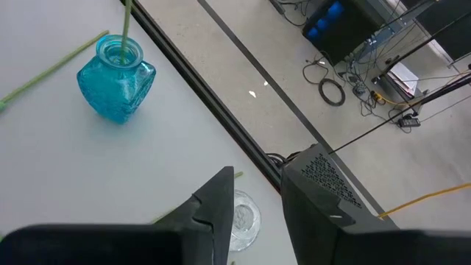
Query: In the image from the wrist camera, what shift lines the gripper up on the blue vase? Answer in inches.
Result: 5.8 to the left and 0.6 up
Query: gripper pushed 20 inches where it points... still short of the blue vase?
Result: no
